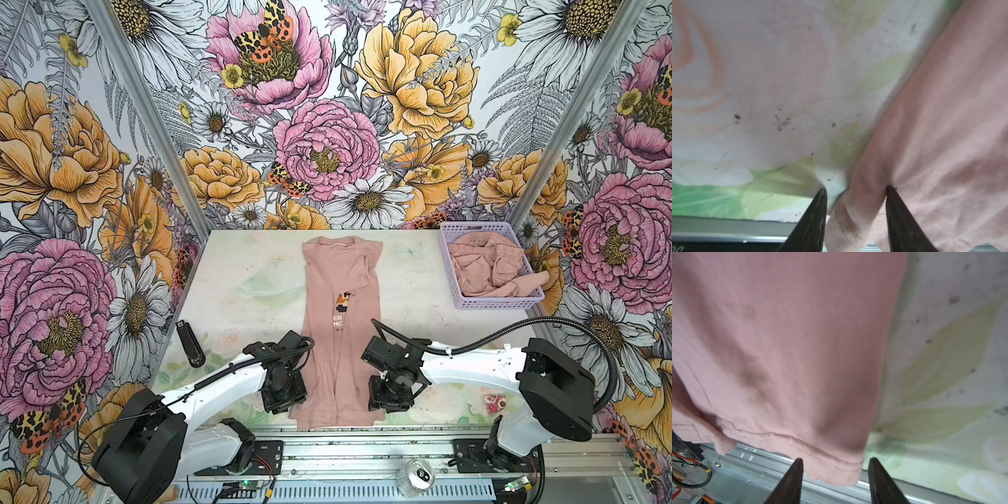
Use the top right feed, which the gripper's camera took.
1. To get my fingers lined up with the pink T-shirt at pixel [975, 111], which way and how far do I move sideways? No need to be exact.
5 cm right.
2. Measure how far the pink T-shirt at pixel [975, 111] sits above or below the gripper's centerline in the wrist view. No need to be exact.
6 cm up.
